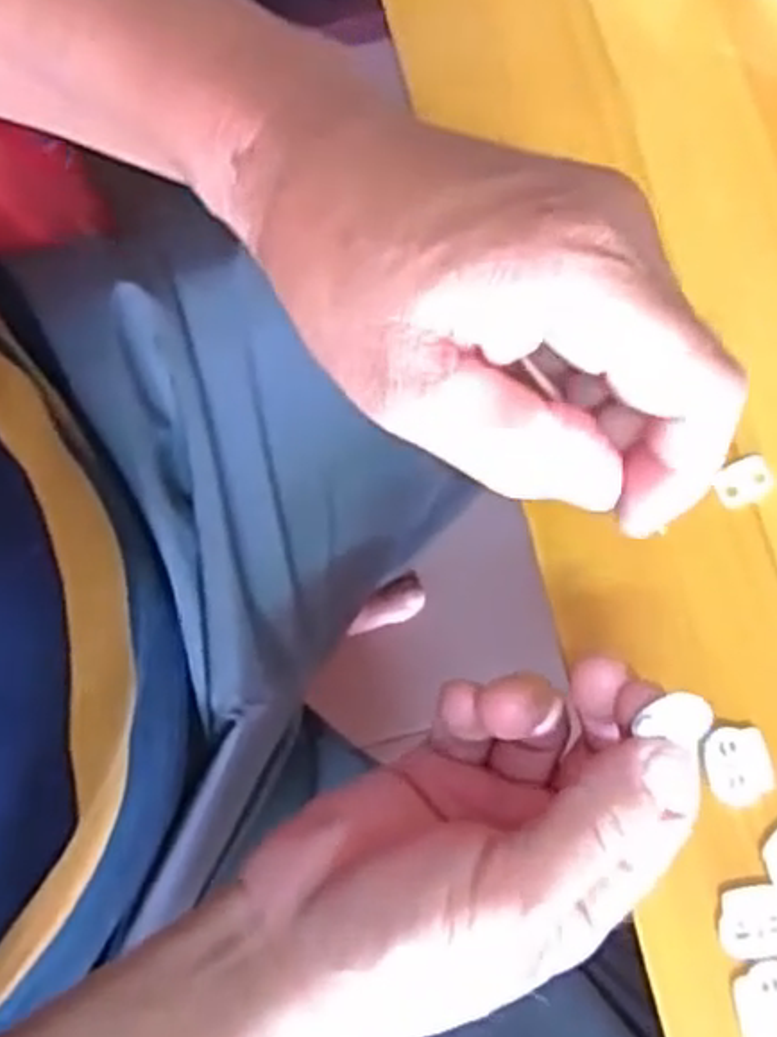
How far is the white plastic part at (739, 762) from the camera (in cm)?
34.8
